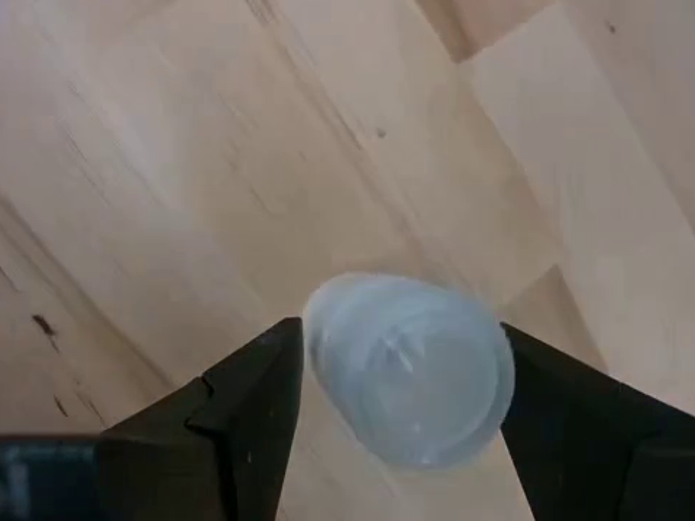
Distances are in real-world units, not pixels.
Tell me the distance between the point at (x=524, y=203) and the point at (x=323, y=278).
=> Best guess: 7.1 centimetres.
Depth to the point at (x=39, y=284), please.
=> 12.8 centimetres from the camera.
The point at (x=322, y=460) — depth?
=> About 14.1 centimetres.
